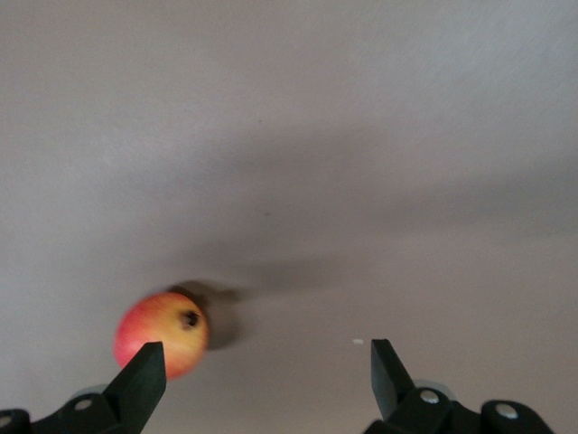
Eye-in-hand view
I need the approach-axis distance from the fingertips to the apple. In cm, please. Answer in JSON.
=> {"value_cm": 12.4}
My fingers vs the apple: how far apart, left to right, in cm? Answer in JSON. Use signs: + is left.
=> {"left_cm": 9.0}
